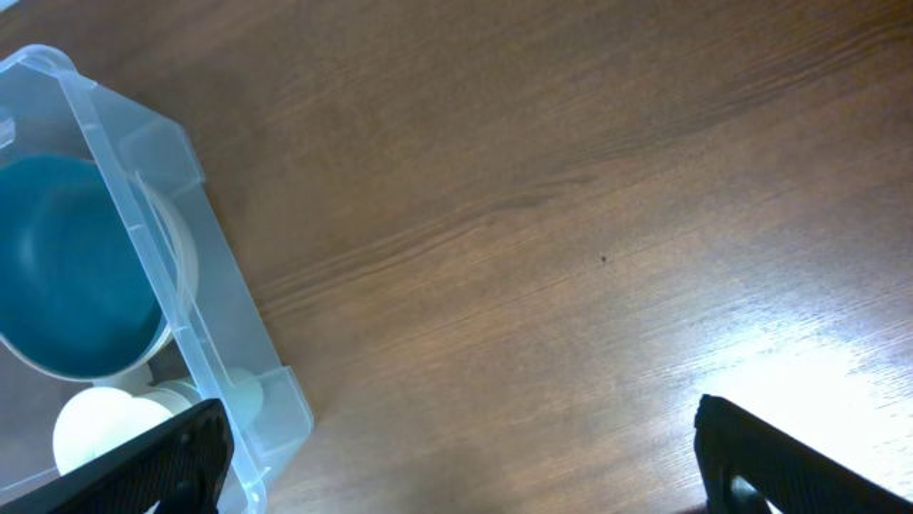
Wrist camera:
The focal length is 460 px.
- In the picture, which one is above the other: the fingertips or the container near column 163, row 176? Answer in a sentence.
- The container near column 163, row 176 appears above the fingertips in the picture.
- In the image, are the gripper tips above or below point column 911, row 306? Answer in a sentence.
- In the image, the gripper tips are below point column 911, row 306.
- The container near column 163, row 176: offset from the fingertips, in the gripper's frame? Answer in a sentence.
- Measured from the fingertips in the gripper's frame, the container near column 163, row 176 lies 26.5 cm to the left, 3.7 cm down and 33.6 cm forward.
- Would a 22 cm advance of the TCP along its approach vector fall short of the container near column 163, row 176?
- Yes.
